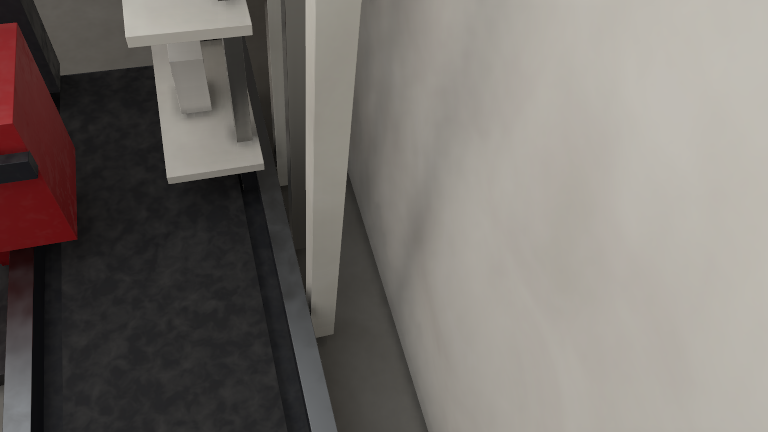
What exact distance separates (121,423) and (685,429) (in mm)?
1499

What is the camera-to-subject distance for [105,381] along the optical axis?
1832 mm

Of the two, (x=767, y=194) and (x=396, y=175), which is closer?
(x=767, y=194)

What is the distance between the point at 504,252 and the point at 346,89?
1.453ft

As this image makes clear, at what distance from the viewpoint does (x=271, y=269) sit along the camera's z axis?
2132 millimetres

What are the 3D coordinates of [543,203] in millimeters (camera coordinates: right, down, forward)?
(266, -21, 1067)

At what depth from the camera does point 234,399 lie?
1839 mm

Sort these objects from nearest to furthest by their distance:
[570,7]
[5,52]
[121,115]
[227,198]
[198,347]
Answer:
1. [570,7]
2. [5,52]
3. [198,347]
4. [227,198]
5. [121,115]

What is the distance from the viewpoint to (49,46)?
229.7cm

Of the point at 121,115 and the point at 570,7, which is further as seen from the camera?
the point at 121,115

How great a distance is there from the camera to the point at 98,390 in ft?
5.957

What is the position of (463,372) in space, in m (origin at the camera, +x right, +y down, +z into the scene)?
(0.203, 0.400, 1.636)

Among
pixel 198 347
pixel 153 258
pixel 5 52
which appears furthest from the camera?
pixel 153 258

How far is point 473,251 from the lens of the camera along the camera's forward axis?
1.420 m

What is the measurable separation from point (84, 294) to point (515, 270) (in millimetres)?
1401

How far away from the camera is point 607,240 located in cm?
90.3

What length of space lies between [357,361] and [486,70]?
4.301 ft

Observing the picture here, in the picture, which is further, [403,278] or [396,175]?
[403,278]

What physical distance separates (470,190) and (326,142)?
324 millimetres

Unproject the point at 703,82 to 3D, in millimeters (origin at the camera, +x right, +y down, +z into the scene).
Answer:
(338, -141, 678)

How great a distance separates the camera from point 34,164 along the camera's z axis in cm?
156.5

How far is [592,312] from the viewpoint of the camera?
3.201ft

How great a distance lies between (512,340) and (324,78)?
63.7cm
